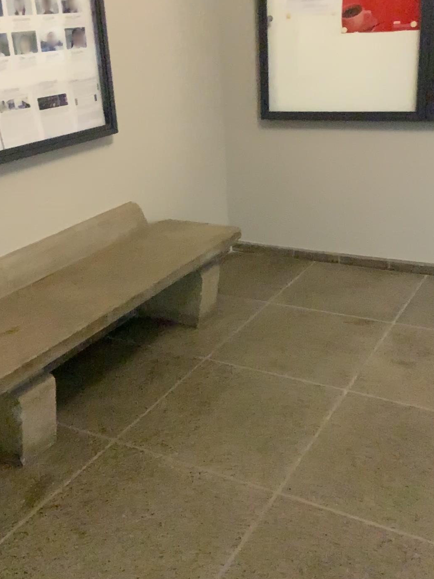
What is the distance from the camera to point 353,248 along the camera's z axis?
159 inches

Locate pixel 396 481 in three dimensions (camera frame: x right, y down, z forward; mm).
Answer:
(594, 631, 2218)

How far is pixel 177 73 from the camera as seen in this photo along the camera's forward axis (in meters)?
3.70

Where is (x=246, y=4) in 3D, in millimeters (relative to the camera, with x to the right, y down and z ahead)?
(173, -1661, 3826)

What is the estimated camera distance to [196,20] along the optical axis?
3.77 metres

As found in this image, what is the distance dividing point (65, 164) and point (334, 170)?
65.8 inches

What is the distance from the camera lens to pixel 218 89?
13.4 feet

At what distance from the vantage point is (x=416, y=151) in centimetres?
365

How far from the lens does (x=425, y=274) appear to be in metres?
3.83

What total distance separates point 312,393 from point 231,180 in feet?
6.43

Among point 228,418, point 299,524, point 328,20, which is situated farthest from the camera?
point 328,20

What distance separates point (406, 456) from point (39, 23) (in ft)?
7.32

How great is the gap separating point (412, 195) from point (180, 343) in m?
1.59

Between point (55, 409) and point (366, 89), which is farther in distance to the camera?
point (366, 89)

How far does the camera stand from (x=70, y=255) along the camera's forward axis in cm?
304

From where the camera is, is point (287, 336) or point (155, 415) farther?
point (287, 336)

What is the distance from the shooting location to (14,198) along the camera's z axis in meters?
2.78

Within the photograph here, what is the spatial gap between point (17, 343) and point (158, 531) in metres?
0.80

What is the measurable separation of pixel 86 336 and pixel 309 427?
905 mm

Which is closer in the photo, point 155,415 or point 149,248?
point 155,415

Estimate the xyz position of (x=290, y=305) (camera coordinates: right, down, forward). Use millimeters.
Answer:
(393, 86, 3561)

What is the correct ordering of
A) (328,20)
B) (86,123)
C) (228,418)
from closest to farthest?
(228,418)
(86,123)
(328,20)

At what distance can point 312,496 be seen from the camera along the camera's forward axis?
2175mm
